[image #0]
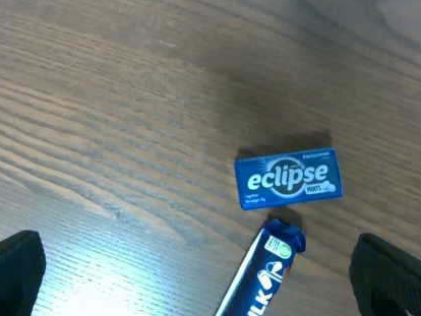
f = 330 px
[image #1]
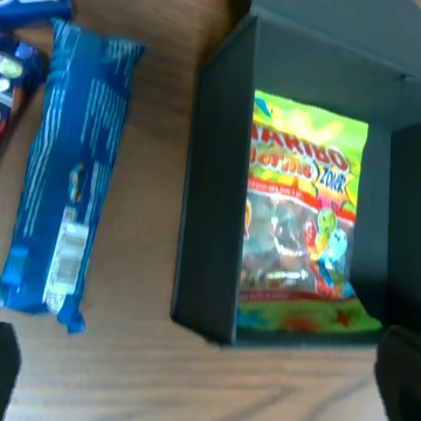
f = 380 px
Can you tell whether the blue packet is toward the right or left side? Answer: left
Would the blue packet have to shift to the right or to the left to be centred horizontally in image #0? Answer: left
